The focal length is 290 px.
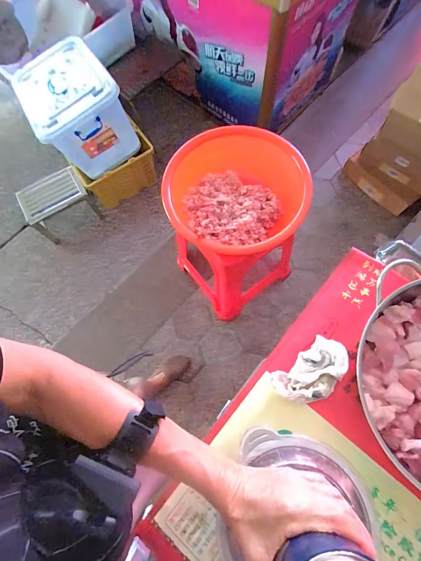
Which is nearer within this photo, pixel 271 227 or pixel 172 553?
pixel 172 553

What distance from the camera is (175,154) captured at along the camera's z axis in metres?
0.815

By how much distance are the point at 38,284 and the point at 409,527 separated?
4.694 ft

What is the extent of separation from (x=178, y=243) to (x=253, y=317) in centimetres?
43.2

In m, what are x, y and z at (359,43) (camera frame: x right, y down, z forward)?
(0.720, -1.151, 1.401)

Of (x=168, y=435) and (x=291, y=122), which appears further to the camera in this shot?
(x=291, y=122)

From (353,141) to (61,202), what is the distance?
4.483 ft

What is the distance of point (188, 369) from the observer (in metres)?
1.159

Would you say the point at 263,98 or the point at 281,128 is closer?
the point at 263,98

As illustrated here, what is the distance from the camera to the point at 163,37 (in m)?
1.326

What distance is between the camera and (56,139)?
0.999 meters

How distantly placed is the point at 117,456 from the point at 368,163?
4.526 feet

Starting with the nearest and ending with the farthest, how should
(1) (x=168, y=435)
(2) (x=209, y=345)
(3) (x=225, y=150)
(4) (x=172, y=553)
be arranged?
(1) (x=168, y=435) < (4) (x=172, y=553) < (3) (x=225, y=150) < (2) (x=209, y=345)

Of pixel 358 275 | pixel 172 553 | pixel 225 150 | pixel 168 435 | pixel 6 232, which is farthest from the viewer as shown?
pixel 6 232

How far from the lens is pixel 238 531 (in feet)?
0.887

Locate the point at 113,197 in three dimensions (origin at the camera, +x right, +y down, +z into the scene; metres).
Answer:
(-0.448, -0.382, 1.331)

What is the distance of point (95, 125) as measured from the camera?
1.012 metres

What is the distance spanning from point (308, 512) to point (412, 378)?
11.15 inches

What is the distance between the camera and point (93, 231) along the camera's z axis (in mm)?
1375

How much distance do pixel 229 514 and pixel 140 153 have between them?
1286mm

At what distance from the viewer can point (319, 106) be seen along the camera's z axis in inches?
56.77

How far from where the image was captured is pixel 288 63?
1097mm

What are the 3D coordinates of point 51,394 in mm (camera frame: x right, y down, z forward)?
(-149, 106, 270)
